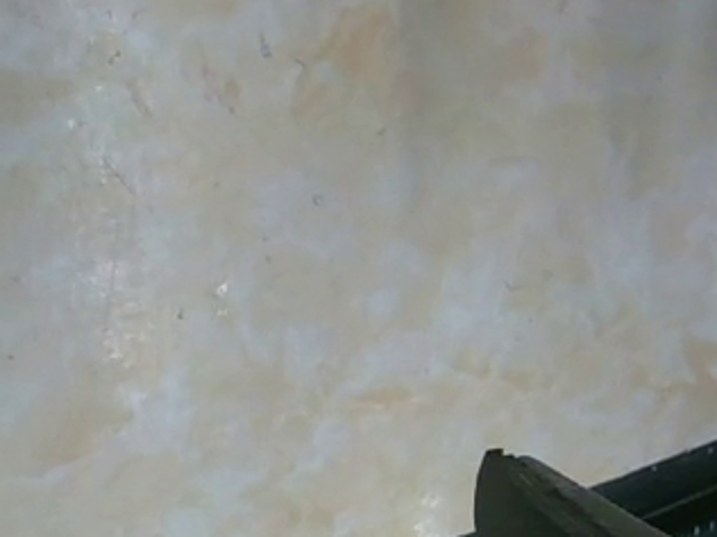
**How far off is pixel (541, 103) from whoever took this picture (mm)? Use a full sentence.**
Pixel (541, 103) sits 333 millimeters from the camera.

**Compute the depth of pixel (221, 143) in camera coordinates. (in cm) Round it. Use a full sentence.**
The depth of pixel (221, 143) is 27 centimeters.

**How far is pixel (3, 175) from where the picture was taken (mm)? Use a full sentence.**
Along the camera's viewing axis, pixel (3, 175) is 233 millimeters out.

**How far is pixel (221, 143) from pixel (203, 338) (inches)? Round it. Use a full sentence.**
Pixel (221, 143) and pixel (203, 338) sit about 2 inches from each other.

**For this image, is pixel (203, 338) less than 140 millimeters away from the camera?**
Nope

